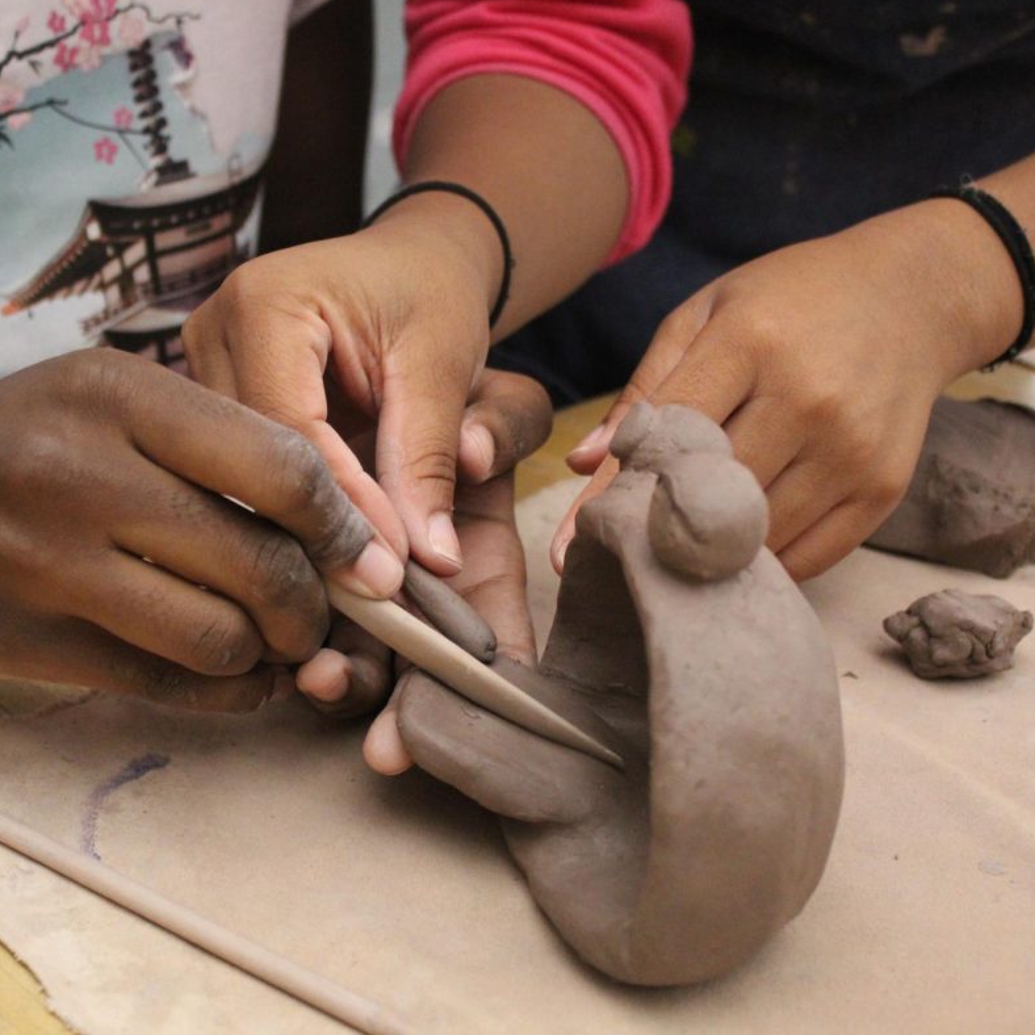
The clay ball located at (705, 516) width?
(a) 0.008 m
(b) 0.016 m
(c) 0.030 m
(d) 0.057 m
(c) 0.030 m
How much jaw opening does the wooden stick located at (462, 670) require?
0.008 m
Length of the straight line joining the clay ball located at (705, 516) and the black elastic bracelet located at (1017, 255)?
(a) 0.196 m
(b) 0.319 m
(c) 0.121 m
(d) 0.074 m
(a) 0.196 m
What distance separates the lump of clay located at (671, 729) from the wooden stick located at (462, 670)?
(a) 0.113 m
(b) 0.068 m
(b) 0.068 m
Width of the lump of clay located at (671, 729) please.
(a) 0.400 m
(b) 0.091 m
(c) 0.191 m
(b) 0.091 m
